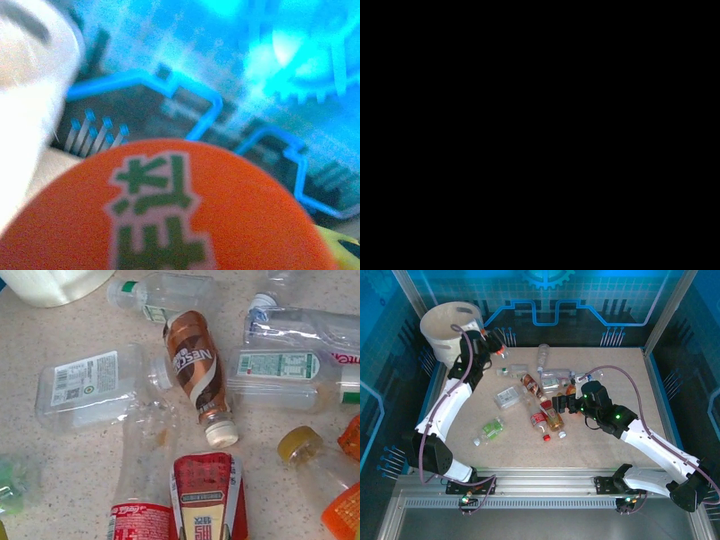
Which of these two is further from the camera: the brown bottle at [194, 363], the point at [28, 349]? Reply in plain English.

In terms of distance to the camera, between the brown bottle at [194, 363] and the point at [28, 349] the larger belongs to the point at [28, 349].

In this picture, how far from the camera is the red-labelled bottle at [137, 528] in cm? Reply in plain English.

As far as I can tell, the red-labelled bottle at [137, 528] is 29.3 cm from the camera.

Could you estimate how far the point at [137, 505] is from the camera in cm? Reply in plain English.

The point at [137, 505] is at a depth of 30.4 cm.

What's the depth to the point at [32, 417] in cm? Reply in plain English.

The camera sees the point at [32, 417] at a depth of 47.4 cm.

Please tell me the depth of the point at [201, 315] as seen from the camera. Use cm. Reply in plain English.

From the viewpoint of this photo, the point at [201, 315] is 41.8 cm away.

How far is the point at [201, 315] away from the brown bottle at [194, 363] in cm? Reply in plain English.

Measured in 3D, the distance from the point at [201, 315] to the brown bottle at [194, 363] is 7.2 cm.

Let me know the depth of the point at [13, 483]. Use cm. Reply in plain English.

The camera is separated from the point at [13, 483] by 36.9 cm.

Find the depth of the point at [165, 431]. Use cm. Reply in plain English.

From the viewpoint of this photo, the point at [165, 431] is 36.9 cm away.

